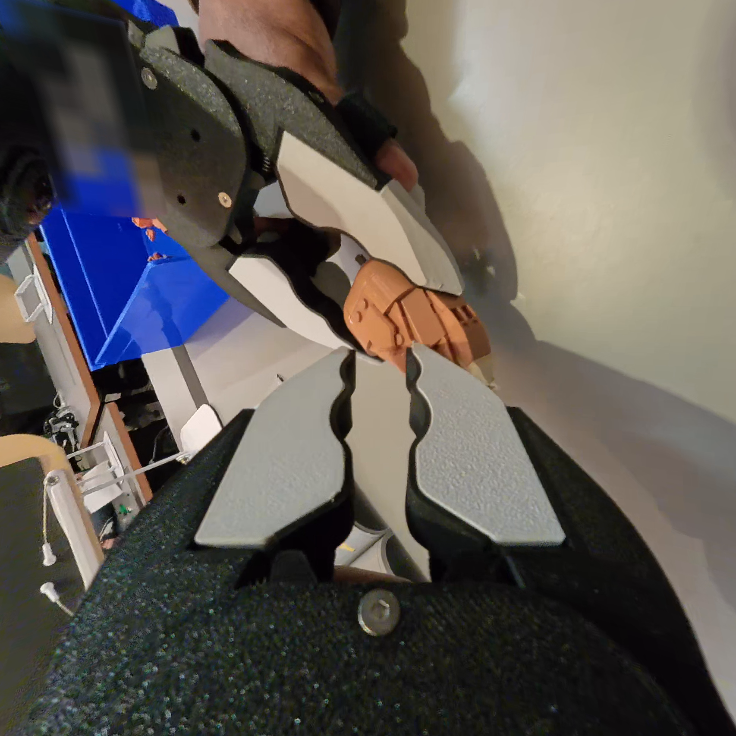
Operator: The spot at pixel (x=226, y=409) or the spot at pixel (x=257, y=629): which one is nearer the camera?
Robot: The spot at pixel (x=257, y=629).
Operator: Which of the spot at pixel (x=478, y=307) and the spot at pixel (x=687, y=187) is at the front, depth-wise?
Robot: The spot at pixel (x=687, y=187).
Operator: How much distance separates the camera from the spot at pixel (x=728, y=283)?
Robot: 5 in.
Operator: For the log: distance between the spot at pixel (x=728, y=283) and the spot at pixel (x=206, y=95)?
Robot: 8 in.
